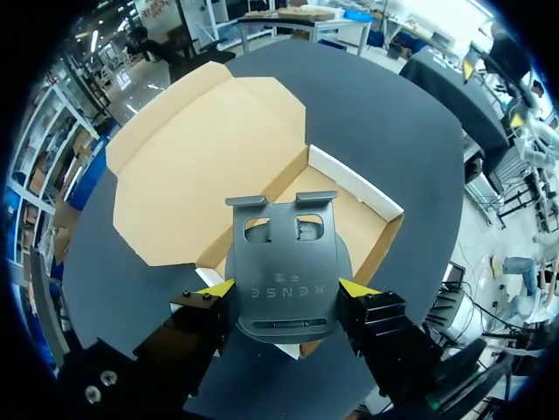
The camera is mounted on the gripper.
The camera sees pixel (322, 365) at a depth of 17 cm.
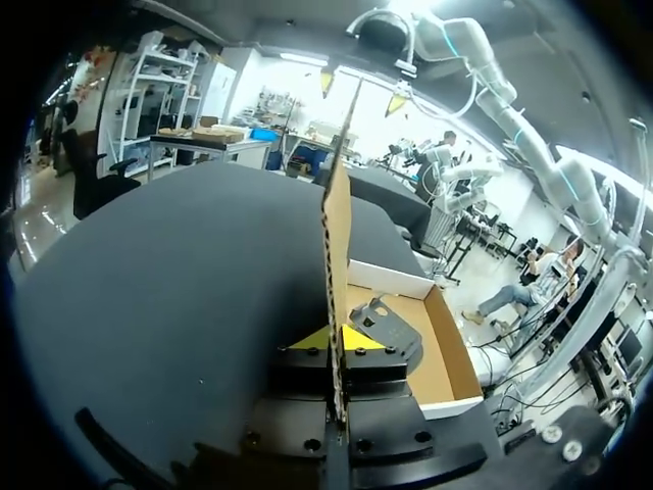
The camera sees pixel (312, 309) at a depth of 25 cm.
